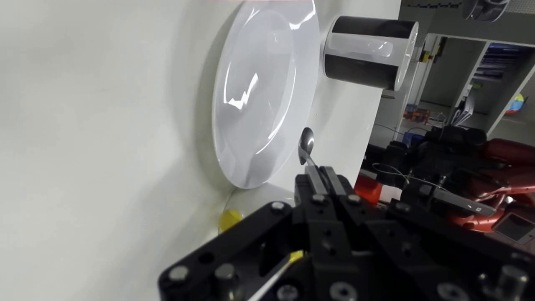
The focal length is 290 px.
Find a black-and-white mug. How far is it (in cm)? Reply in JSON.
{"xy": [368, 49], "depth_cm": 34.6}
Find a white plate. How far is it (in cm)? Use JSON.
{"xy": [266, 77], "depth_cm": 26.6}
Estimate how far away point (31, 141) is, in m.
0.120
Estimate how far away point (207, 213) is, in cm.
25.4
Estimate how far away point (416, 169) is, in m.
1.935
